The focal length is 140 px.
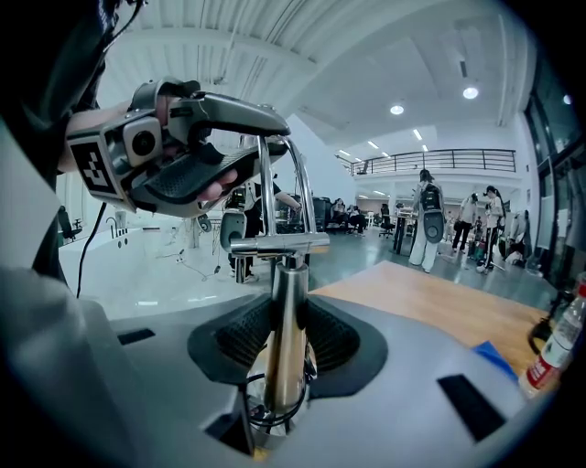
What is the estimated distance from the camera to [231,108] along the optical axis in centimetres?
8.8

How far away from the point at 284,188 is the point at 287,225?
1.960 m

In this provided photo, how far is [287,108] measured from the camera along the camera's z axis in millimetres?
1789

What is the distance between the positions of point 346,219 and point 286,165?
8.731 ft

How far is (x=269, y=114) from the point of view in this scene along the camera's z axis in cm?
9.8

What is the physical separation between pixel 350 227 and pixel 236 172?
15.983ft

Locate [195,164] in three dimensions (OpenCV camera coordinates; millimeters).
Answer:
(-86, -59, 101)

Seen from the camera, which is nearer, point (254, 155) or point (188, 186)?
point (188, 186)

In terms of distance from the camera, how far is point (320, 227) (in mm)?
3724

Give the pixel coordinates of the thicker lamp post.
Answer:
(284, 315)

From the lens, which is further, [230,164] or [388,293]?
[388,293]

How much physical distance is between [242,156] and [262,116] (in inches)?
1.57

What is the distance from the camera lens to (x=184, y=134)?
0.094 metres

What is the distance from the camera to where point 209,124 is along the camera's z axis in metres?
0.092

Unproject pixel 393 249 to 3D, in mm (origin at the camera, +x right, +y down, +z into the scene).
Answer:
(2299, 428, 2710)

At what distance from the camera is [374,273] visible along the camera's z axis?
0.575m

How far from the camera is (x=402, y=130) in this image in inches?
166.47
